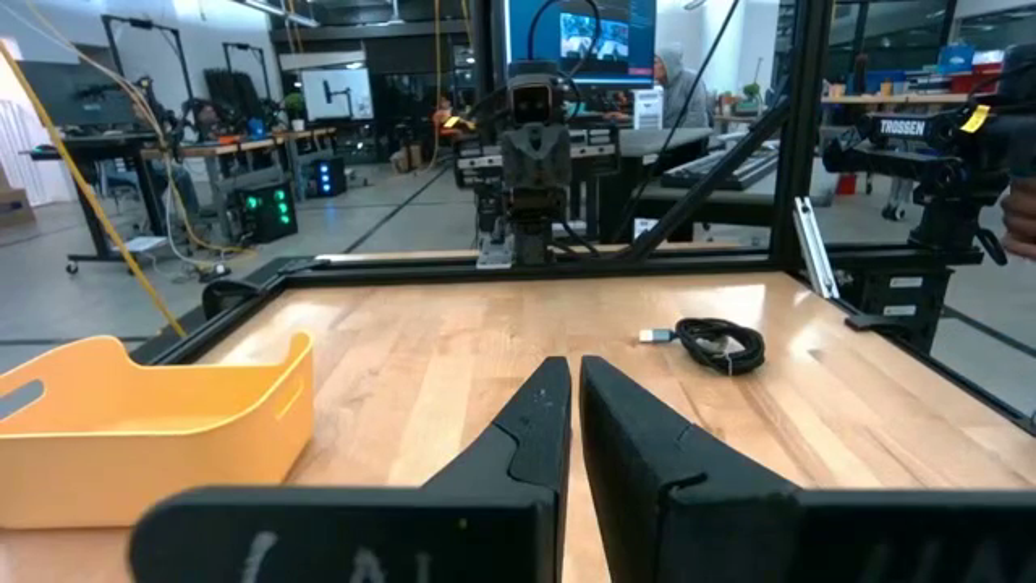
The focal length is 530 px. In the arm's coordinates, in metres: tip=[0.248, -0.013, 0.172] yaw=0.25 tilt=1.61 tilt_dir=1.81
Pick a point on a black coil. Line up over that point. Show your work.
Black coil: at (717, 344)
Going straight down, the gripper lands: below the image
Gap right in the image ~ 0.172 m
Gap up in the image ~ 0.369 m
Image right, in the arm's axes = (cos(yaw), sin(yaw)) = (cos(0.25), sin(0.25)) = (0.969, 0.247)
Image up, in the arm's axes = (-sin(yaw), cos(yaw)) = (-0.247, 0.969)
Move = gap right * image right + gap up * image up = 0.172 * (0.969, 0.247) + 0.369 * (-0.247, 0.969) = (0.076, 0.400) m
Goal = tip + move = (0.248, -0.013) + (0.076, 0.400) = (0.324, 0.387) m
Distance to move = sqrt(0.076**2 + 0.400**2) = 0.407 m
Lined up before moving (within 0.02 m)? 0.407 >= 0.02, so no
